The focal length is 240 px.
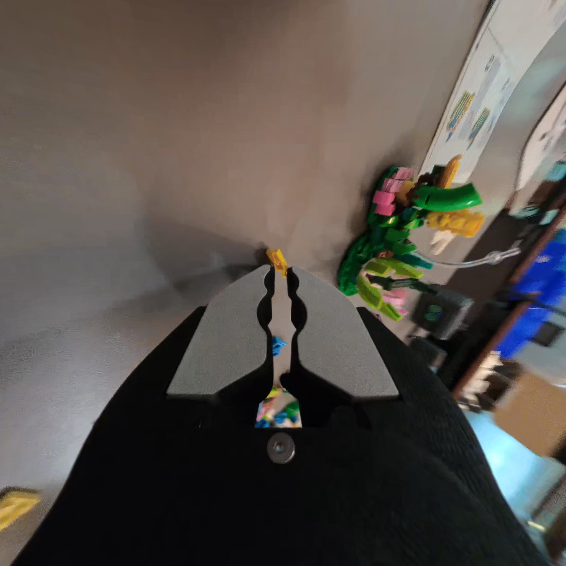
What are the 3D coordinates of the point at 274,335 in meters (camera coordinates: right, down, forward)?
(-0.007, 0.041, 0.184)

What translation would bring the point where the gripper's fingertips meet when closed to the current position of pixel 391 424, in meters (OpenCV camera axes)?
(0.027, 0.042, -0.087)

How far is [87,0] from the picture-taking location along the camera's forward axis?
6.0 cm

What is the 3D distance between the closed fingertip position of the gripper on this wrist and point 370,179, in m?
0.09

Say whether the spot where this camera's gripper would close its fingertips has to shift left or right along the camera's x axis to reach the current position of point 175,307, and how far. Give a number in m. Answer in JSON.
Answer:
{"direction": "left", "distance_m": 0.054}

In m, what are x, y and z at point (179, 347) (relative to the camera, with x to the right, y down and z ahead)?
(-0.034, 0.021, 0.078)

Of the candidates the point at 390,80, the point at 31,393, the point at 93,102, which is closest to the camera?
the point at 93,102

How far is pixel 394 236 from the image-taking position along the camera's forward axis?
17.6cm

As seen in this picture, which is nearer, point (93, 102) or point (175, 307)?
point (93, 102)

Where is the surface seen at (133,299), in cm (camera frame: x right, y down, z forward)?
(-6.6, 0.7, 10.5)

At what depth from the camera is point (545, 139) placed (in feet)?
1.28

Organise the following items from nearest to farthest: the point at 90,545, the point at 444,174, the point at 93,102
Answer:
the point at 90,545 → the point at 93,102 → the point at 444,174

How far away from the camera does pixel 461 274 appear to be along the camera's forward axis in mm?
536

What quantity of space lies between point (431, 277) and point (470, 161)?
18.2 cm

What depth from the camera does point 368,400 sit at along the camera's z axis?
63 mm

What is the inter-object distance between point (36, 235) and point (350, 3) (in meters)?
0.15

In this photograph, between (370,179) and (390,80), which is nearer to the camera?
(390,80)

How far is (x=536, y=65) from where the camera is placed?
0.797 feet

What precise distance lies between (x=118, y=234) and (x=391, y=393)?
106 mm

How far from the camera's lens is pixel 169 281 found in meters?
0.11

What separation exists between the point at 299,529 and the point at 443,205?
0.603ft

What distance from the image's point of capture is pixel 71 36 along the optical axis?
0.06 metres

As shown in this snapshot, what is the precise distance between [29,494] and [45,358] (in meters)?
0.08

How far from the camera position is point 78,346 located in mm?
100

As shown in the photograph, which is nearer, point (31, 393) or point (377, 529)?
point (377, 529)

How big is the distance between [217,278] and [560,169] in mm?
3765

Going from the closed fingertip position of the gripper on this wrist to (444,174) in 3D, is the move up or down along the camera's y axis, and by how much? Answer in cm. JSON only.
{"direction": "up", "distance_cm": 6.8}
